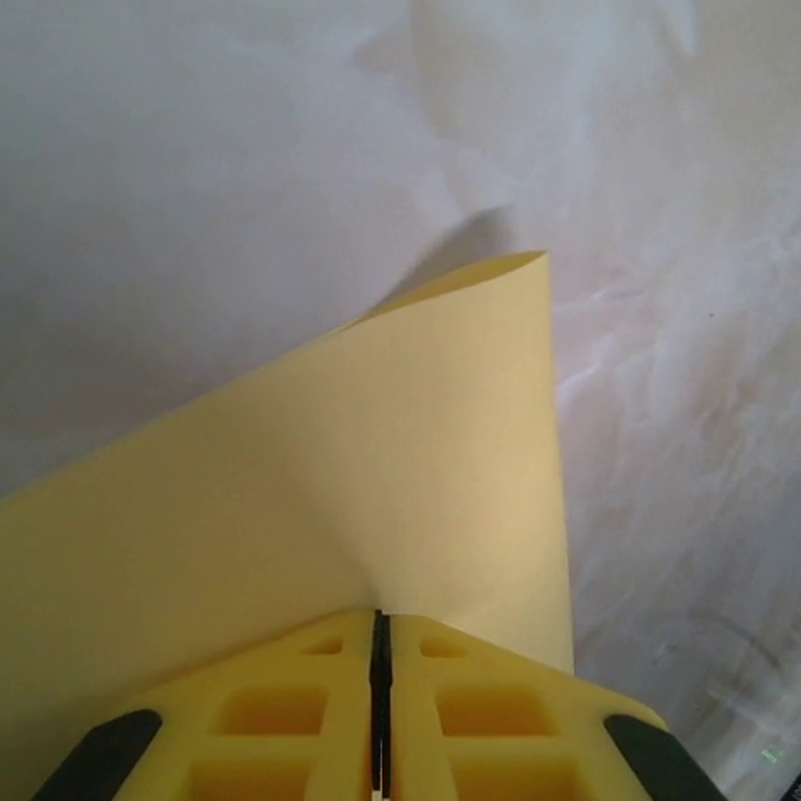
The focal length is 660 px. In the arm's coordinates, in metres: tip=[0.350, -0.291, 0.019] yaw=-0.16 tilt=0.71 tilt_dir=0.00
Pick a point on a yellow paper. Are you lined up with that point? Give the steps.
Yellow paper: at (379, 468)
Where the gripper would land, going straight down: (374, 638)
Offset right in the picture ~ -0.001 m
Offset up in the picture ~ 0.028 m
Picture right, in the arm's axes = (cos(yaw), sin(yaw)) = (cos(-0.16), sin(-0.16)) = (0.987, -0.159)
Picture up, in the arm's axes = (-sin(yaw), cos(yaw)) = (0.159, 0.987)
Move = offset right * picture right + offset up * picture up = -0.001 * (0.987, -0.159) + 0.028 * (0.159, 0.987) = (0.003, 0.028) m
Target = tip + move = (0.350, -0.291) + (0.003, 0.028) = (0.353, -0.263) m
Length of the move = sqrt(0.003**2 + 0.028**2) = 0.028 m
Lined up (within 0.02 m)? 0.028 >= 0.02, so no
